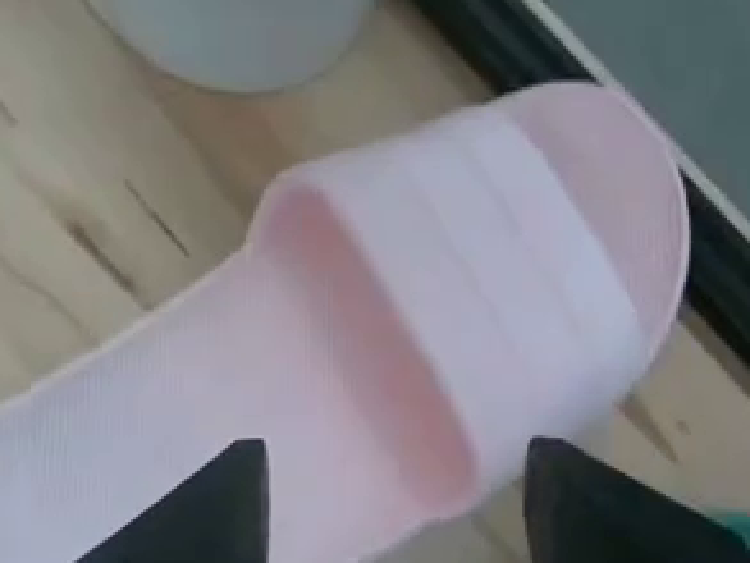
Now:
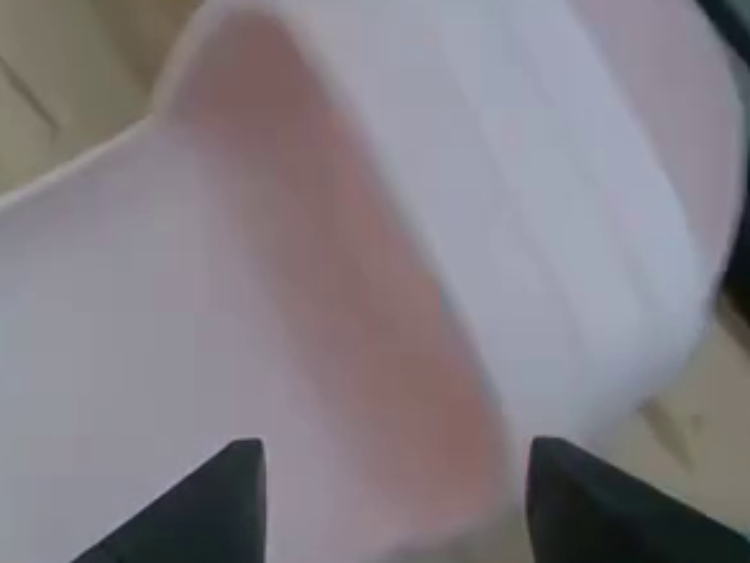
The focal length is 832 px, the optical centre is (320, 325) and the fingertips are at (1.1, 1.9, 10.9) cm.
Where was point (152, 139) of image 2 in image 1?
[245, 266]
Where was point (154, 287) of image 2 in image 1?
[253, 361]
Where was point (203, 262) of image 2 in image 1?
[284, 343]
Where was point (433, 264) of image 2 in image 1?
[421, 345]
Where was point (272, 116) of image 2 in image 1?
[318, 250]
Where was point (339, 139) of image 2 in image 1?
[359, 266]
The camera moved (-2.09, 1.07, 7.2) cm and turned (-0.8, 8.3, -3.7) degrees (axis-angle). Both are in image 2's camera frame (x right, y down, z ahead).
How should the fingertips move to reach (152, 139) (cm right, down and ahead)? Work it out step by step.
Same point in image 1: (245, 266)
Lens distortion: small
Corrected for the turn = (245, 266) rotated by (0.8, -8.3, 3.7) degrees = (125, 244)
Parallax in y = 244 - 139 = 105 px
Pixels from centre = 244 - 325 = -81 px
Depth = (focal length * move down - pixels from centre * move ahead) / parallax = (832 * 1.07 - (-81) * 7.2) / 105 = (890.24 - (-583.2)) / 105 = 1473.44 / 105 = 14.0 cm
Right of the camera = (x - centre x) * depth / focal length = (152 - 320) * 14.0 / 832 = -2.8 cm
Down from the camera = (y - centre y) * depth / focal length = (139 - 325) * 14.0 / 832 = -3.1 cm
Offset = (right, down, depth) - fingertips = (-2.8, -3.1, 14.0) - (1.1, 1.9, 10.9) = (-3.9, -5.0, 3.1) cm
Would the fingertips close on that exact spot? no
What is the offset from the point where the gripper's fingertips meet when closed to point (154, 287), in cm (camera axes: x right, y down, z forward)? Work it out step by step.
Same point in image 1: (253, 361)
Lens distortion: small
Corrected for the turn = (253, 361) rotated by (0.8, -8.3, 3.7) degrees = (128, 342)
Parallax in y = 342 - 287 = 55 px
Pixels from centre = 342 - 325 = 17 px
Depth = (focal length * move down - pixels from centre * move ahead) / parallax = (832 * 1.07 - 17 * 7.2) / 55 = (890.24 - 122.4) / 55 = 767.84 / 55 = 14.0 cm
Right of the camera = (x - centre x) * depth / focal length = (154 - 320) * 14.0 / 832 = -2.8 cm
Down from the camera = (y - centre y) * depth / focal length = (287 - 325) * 14.0 / 832 = -0.6 cm
Offset = (right, down, depth) - fingertips = (-2.8, -0.6, 14.0) - (1.1, 1.9, 10.9) = (-3.9, -2.5, 3.1) cm
Would the fingertips close on that exact spot? no
